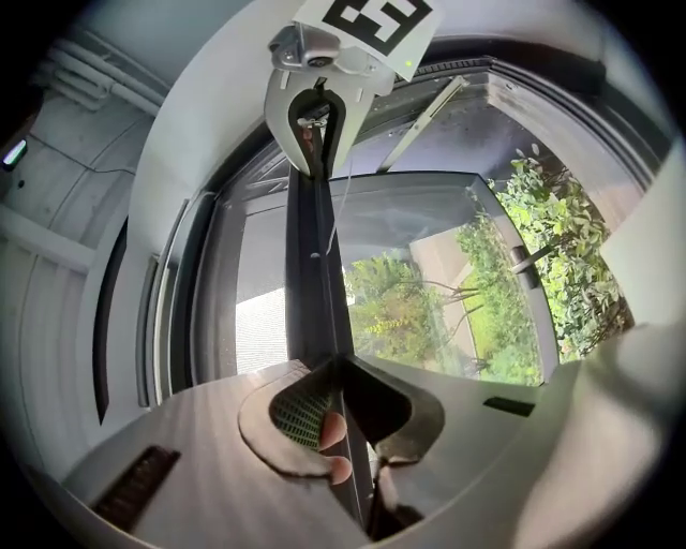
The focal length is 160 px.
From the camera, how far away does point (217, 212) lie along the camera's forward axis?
0.354 m

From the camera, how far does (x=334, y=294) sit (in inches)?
4.87

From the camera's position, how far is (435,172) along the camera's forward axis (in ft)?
1.289

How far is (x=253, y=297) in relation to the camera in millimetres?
345

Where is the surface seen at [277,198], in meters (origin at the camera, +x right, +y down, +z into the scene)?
(-0.182, -0.213, 0.415)

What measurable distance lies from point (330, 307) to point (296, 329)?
0.031 metres

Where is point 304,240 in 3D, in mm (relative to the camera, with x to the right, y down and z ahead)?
(-32, -29, 136)

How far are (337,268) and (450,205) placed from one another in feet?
1.614

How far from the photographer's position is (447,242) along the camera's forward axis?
0.363m

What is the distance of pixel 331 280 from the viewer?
127mm

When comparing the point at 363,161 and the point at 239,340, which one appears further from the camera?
the point at 363,161

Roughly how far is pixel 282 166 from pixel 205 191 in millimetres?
265

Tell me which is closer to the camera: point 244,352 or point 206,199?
point 244,352

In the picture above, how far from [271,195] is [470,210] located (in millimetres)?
598

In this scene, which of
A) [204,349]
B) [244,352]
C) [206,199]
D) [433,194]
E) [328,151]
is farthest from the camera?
[433,194]

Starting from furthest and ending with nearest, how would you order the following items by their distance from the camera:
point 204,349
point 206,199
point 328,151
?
point 206,199 → point 204,349 → point 328,151

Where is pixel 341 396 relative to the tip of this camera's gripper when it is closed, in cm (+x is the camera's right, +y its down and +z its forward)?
(-0.8, 3.1, -1.2)

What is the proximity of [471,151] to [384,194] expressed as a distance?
358 millimetres

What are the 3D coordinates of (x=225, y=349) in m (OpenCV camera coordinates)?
(-0.244, 0.157, 0.281)

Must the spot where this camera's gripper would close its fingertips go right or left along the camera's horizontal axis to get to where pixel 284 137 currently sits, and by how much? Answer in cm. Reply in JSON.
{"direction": "left", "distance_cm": 6.1}

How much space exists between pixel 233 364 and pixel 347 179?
1.723 feet

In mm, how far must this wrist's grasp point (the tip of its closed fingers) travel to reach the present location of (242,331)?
314

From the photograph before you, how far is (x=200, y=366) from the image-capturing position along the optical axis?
0.736ft

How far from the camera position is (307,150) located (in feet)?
0.455

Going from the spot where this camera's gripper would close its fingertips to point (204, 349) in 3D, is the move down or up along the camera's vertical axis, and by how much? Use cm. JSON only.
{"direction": "down", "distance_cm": 9.1}

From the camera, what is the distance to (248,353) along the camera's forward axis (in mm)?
297

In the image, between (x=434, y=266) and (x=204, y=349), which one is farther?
(x=434, y=266)
